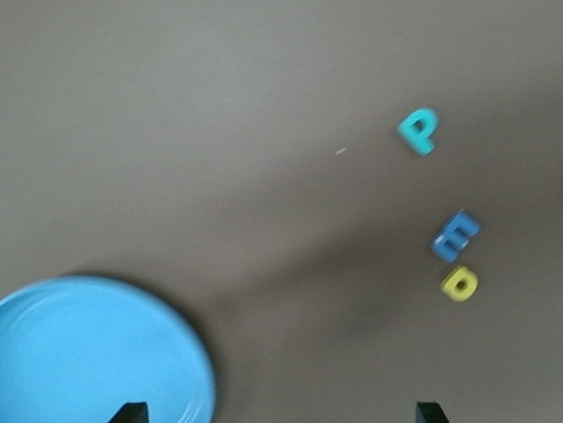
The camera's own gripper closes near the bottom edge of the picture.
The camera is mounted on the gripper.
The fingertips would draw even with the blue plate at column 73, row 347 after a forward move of 20 centimetres.
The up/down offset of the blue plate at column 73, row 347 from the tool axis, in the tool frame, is 4 centimetres down.
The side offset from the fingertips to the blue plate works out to 19 centimetres to the left.
